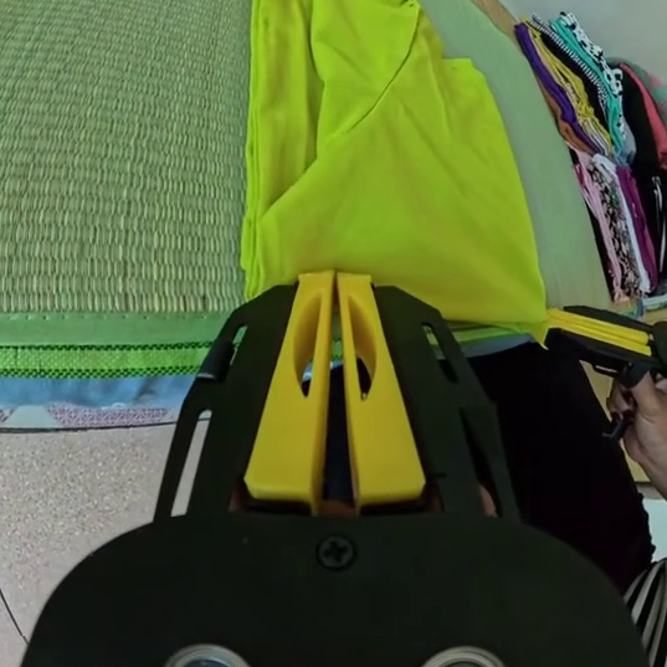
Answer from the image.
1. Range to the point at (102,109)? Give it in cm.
14.2
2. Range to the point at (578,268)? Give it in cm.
58.8
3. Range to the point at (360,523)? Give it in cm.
5.6
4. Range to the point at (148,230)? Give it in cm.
15.8
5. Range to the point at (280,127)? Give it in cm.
19.7
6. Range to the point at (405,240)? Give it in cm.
22.2
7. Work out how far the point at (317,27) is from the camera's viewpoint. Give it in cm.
21.3
